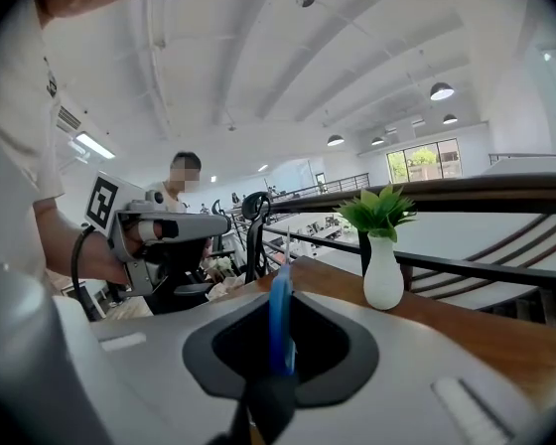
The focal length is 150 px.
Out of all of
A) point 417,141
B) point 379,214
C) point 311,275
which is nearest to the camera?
point 379,214

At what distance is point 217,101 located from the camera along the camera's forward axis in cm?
283.0

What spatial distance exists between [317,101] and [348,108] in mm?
1149

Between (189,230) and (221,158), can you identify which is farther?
(221,158)

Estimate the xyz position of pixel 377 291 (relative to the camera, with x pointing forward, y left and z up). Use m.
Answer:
(0.305, -0.241, -0.170)

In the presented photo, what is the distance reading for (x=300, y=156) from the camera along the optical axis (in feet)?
15.707

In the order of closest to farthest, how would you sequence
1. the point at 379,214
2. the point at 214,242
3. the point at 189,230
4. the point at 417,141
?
the point at 189,230 < the point at 379,214 < the point at 214,242 < the point at 417,141

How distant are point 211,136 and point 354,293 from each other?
4.963 metres

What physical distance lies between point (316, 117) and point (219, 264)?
5192 millimetres

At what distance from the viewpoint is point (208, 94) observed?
8.188 feet

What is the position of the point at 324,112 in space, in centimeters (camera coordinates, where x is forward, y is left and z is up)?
(399.2, -143.3, 348.0)

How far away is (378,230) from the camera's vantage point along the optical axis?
27.0 centimetres

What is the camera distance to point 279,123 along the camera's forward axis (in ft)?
14.223

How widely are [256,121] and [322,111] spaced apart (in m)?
2.074

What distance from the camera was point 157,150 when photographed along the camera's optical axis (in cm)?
337.4

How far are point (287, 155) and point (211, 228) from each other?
5.038 m

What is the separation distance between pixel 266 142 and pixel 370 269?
4.932m

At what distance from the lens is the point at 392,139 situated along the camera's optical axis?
406.5 cm

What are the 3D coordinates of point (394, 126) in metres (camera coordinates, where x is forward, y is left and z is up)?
(3.764, -3.949, 3.277)

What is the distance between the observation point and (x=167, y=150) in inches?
138.26

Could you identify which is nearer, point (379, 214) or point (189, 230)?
point (189, 230)

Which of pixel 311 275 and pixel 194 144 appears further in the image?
pixel 194 144

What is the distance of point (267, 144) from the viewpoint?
4468 millimetres
